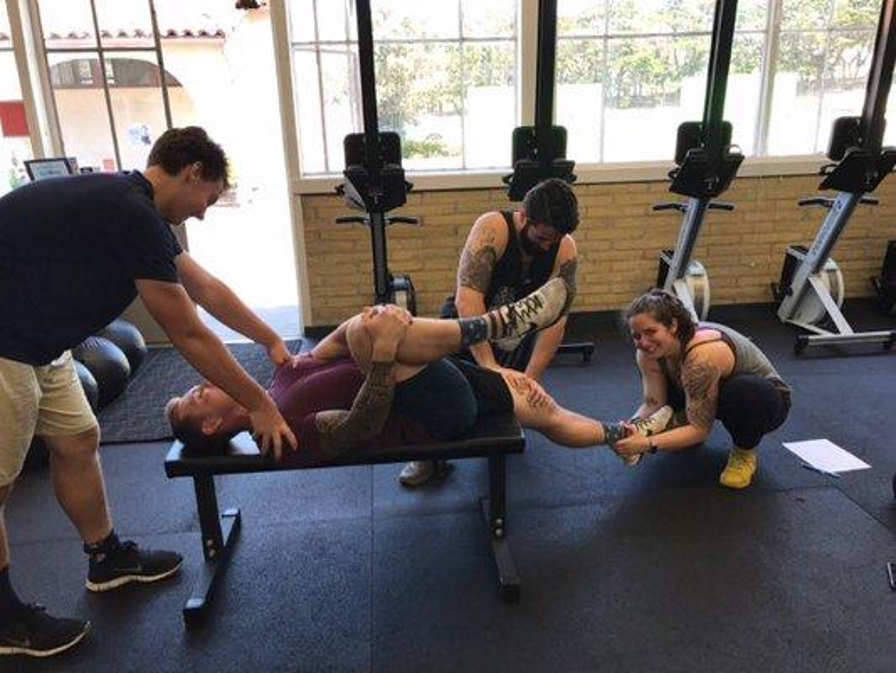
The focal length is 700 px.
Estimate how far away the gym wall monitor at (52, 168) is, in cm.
348.8
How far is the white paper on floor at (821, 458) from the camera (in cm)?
272.1
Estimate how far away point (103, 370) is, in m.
3.31
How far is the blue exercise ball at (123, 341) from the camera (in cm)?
366.6
